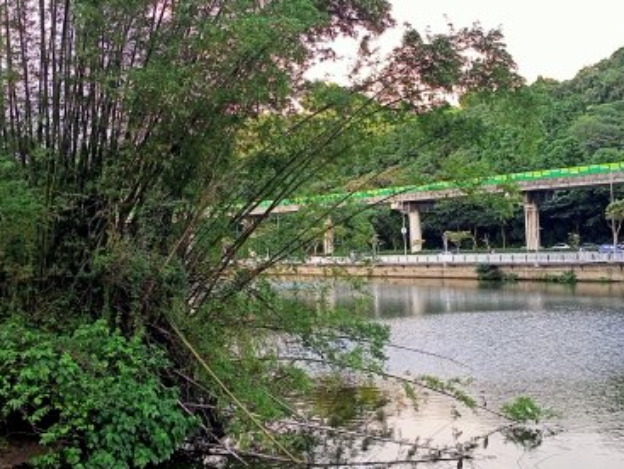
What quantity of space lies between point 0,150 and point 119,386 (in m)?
2.94

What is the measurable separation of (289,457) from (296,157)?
343 centimetres

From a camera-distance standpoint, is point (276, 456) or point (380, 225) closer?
point (276, 456)

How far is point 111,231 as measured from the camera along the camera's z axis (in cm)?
921

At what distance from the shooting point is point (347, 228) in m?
10.9

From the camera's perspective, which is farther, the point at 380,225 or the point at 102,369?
the point at 380,225

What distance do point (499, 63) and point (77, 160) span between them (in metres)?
4.87

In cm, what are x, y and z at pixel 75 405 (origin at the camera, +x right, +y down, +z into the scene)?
(-232, 168, 829)

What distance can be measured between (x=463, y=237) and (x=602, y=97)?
22.5m

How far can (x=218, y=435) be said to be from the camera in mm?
9974

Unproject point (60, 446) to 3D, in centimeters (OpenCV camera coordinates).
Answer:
(-256, 216, 862)

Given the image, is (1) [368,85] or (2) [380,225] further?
(2) [380,225]

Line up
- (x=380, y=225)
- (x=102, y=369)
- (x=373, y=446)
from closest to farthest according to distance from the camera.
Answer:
(x=102, y=369) < (x=373, y=446) < (x=380, y=225)

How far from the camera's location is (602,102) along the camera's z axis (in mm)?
60202

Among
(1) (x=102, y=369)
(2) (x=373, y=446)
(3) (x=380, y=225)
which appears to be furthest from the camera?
(3) (x=380, y=225)

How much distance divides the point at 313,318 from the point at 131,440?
2749 millimetres

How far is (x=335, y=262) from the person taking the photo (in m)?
11.4

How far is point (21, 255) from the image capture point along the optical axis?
360 inches

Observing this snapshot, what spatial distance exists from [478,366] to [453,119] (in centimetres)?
769

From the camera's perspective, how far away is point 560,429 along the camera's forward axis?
10.8 metres

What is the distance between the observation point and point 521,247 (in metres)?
47.6

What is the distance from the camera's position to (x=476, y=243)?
4952 centimetres

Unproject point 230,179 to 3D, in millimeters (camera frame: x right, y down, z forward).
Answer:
(-946, -645, 9673)
